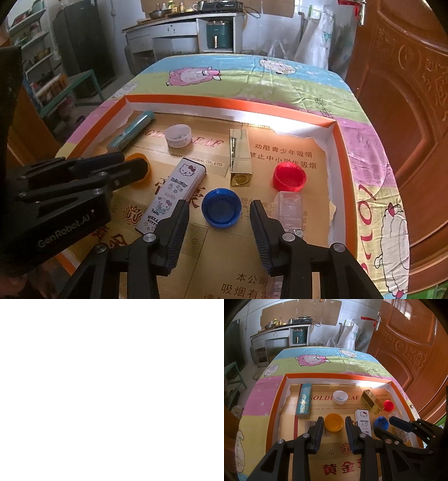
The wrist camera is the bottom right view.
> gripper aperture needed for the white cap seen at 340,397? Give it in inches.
Approx. 1.2 in
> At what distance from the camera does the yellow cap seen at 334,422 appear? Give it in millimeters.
Approx. 131 mm
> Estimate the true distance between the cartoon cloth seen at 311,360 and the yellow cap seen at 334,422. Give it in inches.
Approx. 9.7 in
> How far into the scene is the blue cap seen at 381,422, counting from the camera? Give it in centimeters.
Approx. 14.7 cm
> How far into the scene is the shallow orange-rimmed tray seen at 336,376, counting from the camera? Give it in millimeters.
Approx. 194 mm
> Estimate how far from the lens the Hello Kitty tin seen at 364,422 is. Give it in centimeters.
Approx. 13.8 cm
